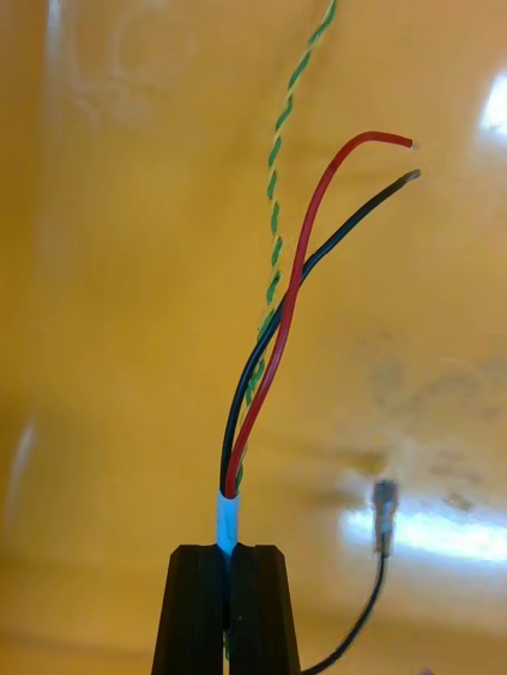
<question>How far away does the spot at [145, 577] sit from the point where this was shot in m? Format: JSON</question>
<answer>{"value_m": 0.172}</answer>
<question>Depth reading at the spot at [65, 192] in m? Format: JSON</question>
<answer>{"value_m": 0.124}</answer>
<question>Let me check the distance from the spot at [145, 577] to the spot at [138, 639]. Measure in m. Format: JSON</question>
<answer>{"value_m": 0.032}</answer>
<question>How far is the spot at [314, 467] from me, looking through this camera in m? Format: JSON</question>
<answer>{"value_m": 0.158}</answer>
<question>Where along the depth axis is the spot at [138, 639], counting from the camera in m? Format: JSON</question>
<answer>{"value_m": 0.182}</answer>
